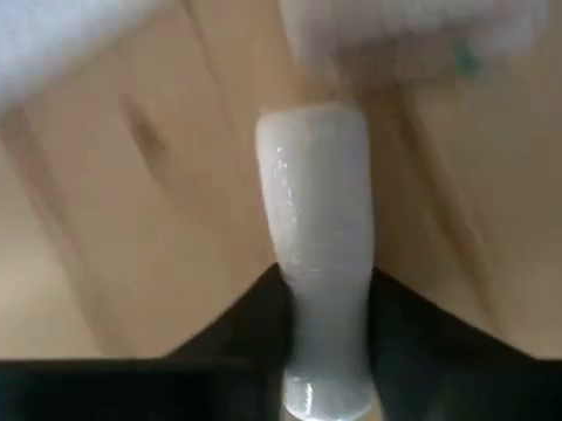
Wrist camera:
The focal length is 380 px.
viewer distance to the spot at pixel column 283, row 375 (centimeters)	9
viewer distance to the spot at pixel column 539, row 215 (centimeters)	8
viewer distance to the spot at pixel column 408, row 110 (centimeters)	8
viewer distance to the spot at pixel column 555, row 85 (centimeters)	8
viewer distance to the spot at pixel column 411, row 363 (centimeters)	7
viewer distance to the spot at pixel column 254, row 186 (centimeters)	9
